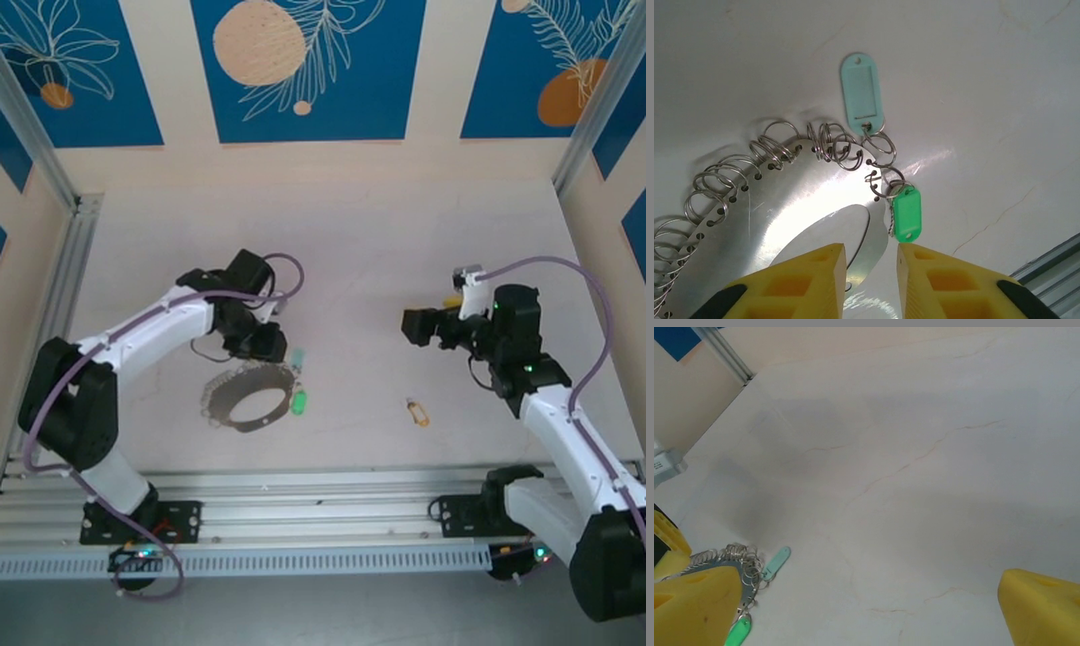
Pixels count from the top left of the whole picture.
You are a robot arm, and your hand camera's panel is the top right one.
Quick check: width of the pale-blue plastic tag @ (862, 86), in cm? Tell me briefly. It measures about 2.3 centimetres.
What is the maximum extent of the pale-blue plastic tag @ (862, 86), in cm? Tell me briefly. It's about 4.1 centimetres long.
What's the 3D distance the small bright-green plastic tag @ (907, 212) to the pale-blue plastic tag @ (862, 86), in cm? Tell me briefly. The distance is about 9.5 centimetres.
